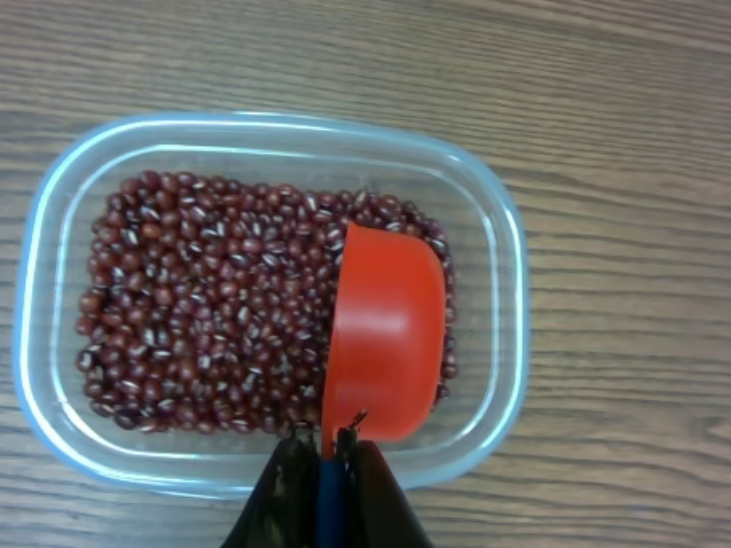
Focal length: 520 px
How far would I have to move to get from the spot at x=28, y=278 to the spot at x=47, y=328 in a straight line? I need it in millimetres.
15
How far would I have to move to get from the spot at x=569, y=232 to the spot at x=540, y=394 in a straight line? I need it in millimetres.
82
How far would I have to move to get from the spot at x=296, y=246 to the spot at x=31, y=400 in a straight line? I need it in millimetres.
95
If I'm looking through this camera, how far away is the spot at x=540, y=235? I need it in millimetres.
263
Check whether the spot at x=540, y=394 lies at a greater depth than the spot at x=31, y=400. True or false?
True.
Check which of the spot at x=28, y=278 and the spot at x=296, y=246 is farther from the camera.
spot at x=296, y=246
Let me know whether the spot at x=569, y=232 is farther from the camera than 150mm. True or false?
True.
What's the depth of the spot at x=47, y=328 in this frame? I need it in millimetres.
148
